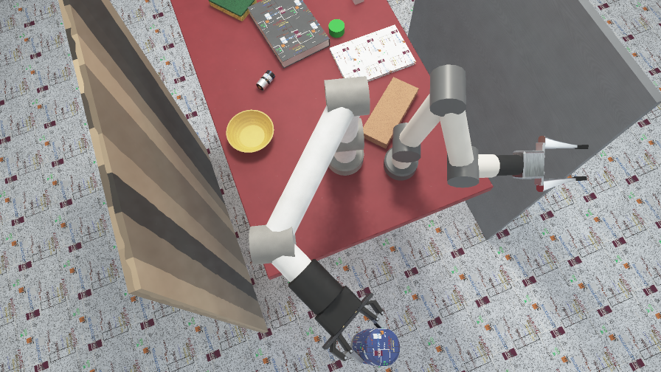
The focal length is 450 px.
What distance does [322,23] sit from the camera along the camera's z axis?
4.143 ft

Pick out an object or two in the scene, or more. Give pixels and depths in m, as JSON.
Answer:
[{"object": "book", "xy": [288, 29], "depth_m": 1.222}, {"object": "battery", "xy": [265, 80], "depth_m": 1.174}, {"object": "bowl", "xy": [249, 131], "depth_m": 1.146}]

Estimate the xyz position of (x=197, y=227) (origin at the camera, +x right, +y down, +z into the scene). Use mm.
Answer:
(-374, 117, 1274)

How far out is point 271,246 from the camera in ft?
2.561

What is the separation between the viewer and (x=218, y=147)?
2189mm

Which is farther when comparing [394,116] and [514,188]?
[514,188]

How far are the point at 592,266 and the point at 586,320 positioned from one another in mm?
236

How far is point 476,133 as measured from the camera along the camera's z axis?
171.1cm

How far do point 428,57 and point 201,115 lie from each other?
1.128 m

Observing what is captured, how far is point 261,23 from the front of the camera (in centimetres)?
123.1

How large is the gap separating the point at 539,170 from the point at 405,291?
1.103m

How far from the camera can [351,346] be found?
836 mm

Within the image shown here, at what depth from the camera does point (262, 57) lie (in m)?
1.229

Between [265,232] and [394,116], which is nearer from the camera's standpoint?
[265,232]

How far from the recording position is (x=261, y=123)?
114.6 centimetres

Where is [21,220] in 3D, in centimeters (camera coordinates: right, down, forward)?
(-142.1, 15.7, 208.2)

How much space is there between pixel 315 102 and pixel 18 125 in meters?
1.863

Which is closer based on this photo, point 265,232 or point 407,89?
point 265,232
